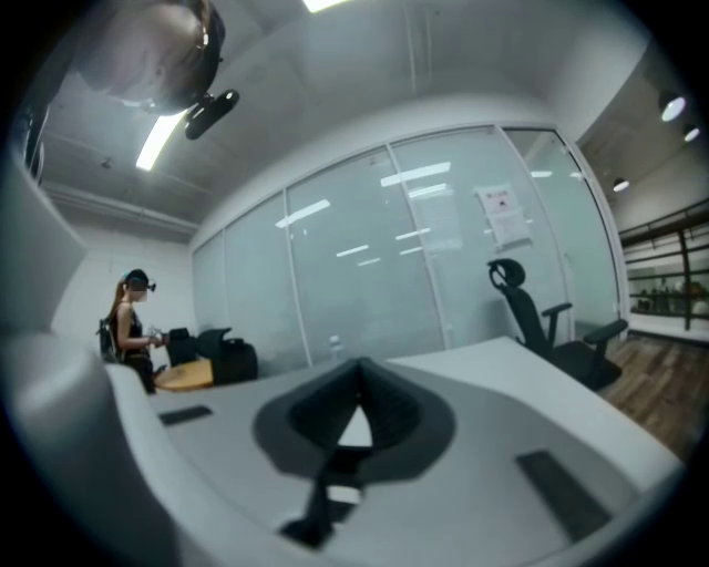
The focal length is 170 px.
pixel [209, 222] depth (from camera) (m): 2.0
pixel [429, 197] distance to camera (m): 1.1
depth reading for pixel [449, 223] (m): 1.1
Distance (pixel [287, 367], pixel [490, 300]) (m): 1.7
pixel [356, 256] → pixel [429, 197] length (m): 0.7
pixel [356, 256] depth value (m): 1.2
